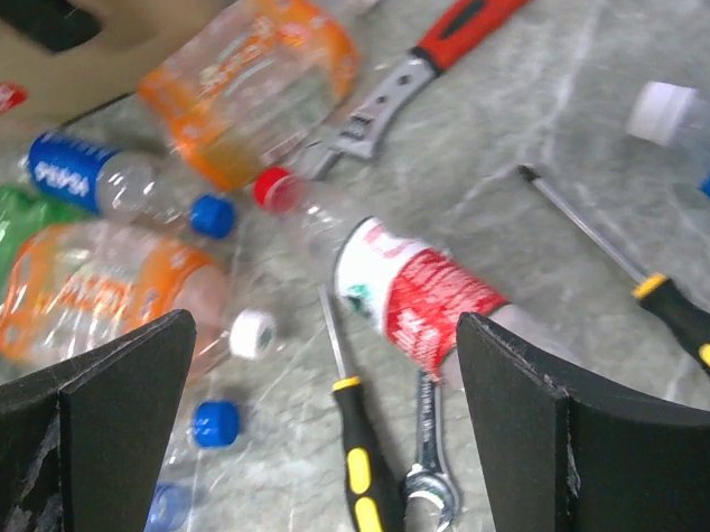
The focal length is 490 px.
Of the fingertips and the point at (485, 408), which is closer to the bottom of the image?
the point at (485, 408)
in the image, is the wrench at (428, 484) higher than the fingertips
no
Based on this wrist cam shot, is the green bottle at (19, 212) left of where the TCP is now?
yes
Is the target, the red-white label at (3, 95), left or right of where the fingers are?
left
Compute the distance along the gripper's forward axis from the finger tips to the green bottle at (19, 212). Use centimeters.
19 centimeters
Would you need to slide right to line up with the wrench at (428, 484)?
yes
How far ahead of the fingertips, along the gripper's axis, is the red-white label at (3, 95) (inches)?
11 inches
